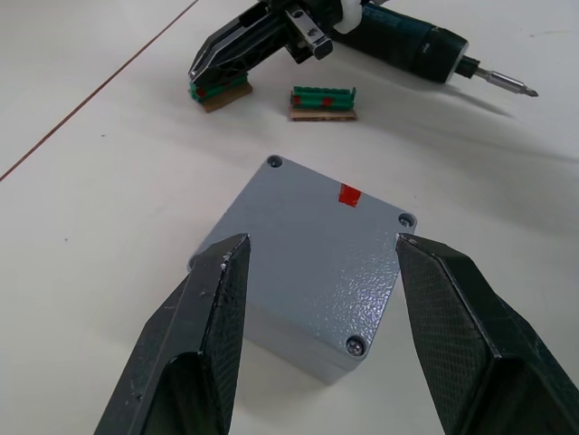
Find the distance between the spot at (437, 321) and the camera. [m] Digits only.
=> 0.073
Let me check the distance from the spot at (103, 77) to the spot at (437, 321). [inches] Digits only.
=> 12.0
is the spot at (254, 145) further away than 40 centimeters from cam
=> no
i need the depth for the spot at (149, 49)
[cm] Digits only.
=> 30.4
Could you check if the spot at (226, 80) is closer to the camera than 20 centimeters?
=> no
